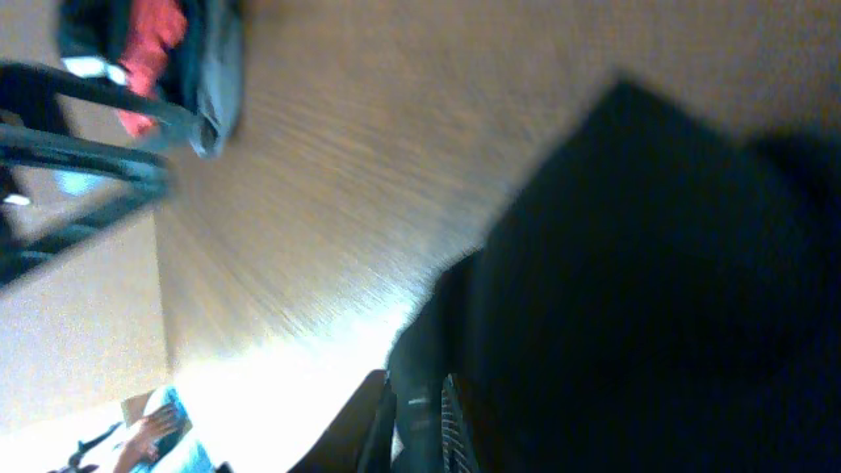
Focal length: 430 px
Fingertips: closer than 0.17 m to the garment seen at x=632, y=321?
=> yes
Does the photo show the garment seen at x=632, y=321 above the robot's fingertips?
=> yes
